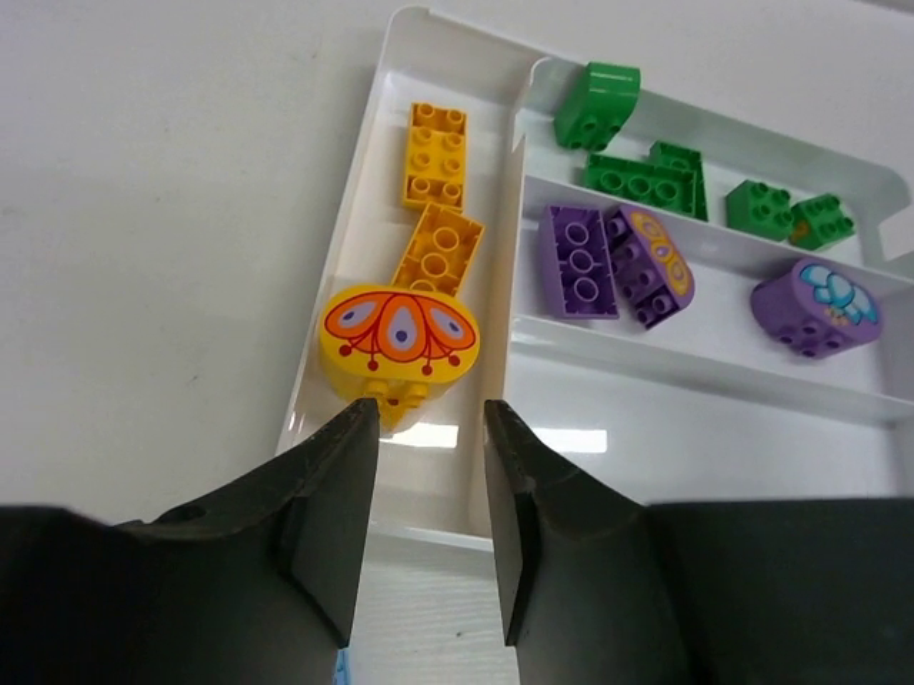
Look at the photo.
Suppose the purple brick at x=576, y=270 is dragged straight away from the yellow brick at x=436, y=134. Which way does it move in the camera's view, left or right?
right
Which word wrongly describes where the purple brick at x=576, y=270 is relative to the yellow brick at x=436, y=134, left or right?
left
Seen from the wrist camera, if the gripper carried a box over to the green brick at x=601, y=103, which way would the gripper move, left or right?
right
